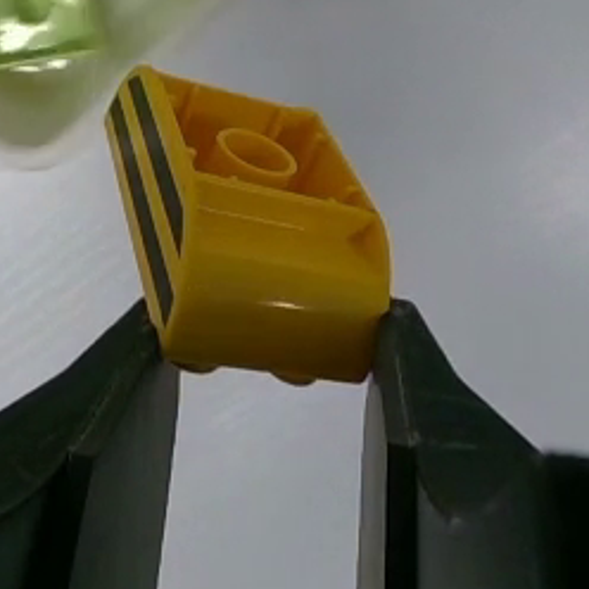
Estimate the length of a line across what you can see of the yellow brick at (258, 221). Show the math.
True span ≈ 3.6 cm
Edge pixels: (136, 251), (367, 196)
Apparent span = sqrt((367 - 136)^2 + (251 - 196)^2) = 237 px
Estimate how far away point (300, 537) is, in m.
0.033
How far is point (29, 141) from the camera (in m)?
0.222
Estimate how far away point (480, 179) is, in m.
0.301
